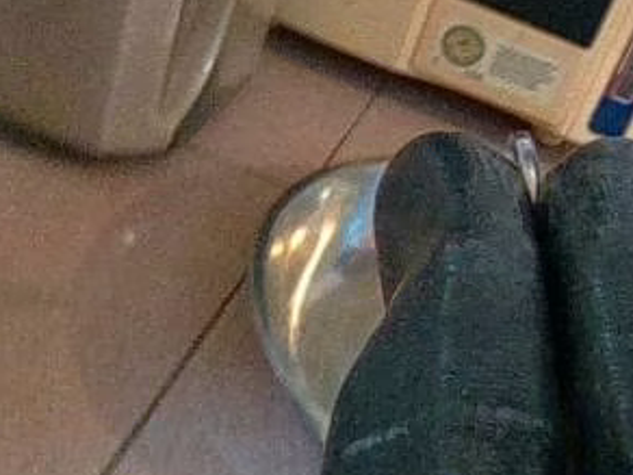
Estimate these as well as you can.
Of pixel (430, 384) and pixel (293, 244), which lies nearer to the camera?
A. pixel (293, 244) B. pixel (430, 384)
B. pixel (430, 384)
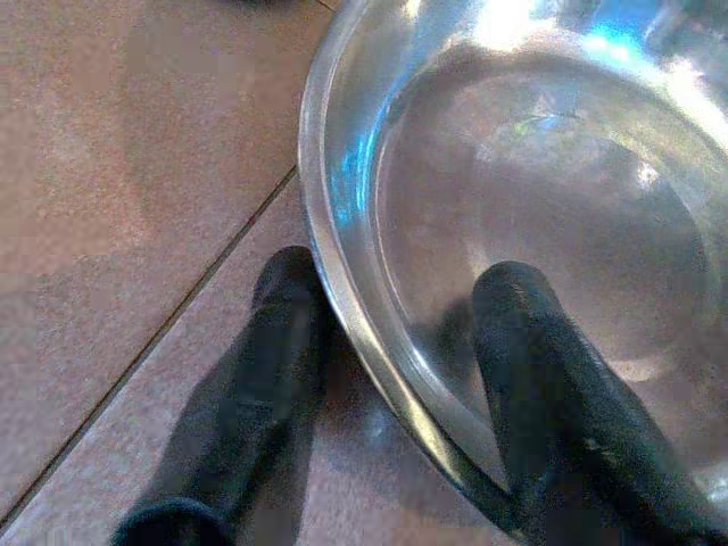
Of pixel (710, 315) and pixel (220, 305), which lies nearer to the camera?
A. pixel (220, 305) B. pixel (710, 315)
A. pixel (220, 305)
